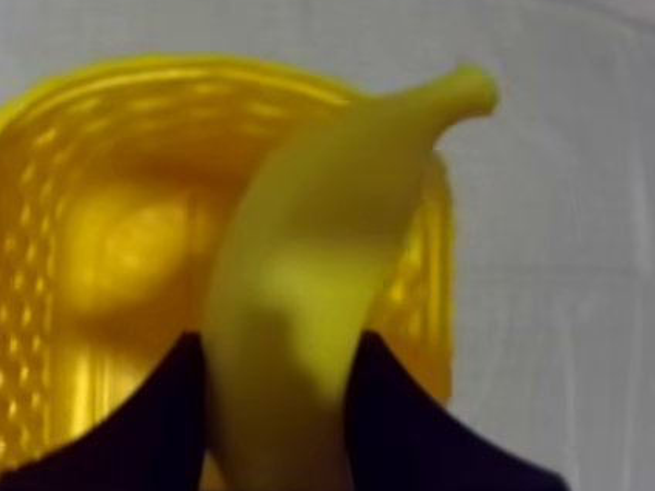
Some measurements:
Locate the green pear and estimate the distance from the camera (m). I don't see a green pear.
